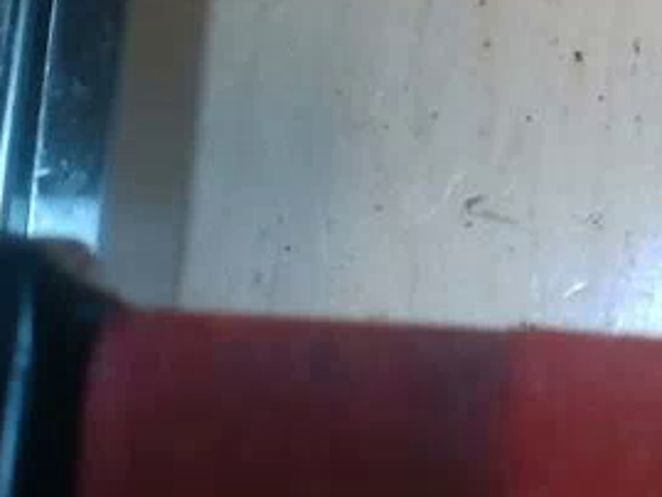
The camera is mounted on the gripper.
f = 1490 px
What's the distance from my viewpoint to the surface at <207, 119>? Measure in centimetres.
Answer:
28.6 cm
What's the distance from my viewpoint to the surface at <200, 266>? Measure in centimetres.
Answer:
28.1 cm
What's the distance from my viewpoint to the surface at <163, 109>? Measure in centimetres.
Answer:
25.8 cm
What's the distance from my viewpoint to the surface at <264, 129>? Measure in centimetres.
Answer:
28.4 cm
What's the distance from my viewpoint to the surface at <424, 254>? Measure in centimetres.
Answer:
27.6 cm
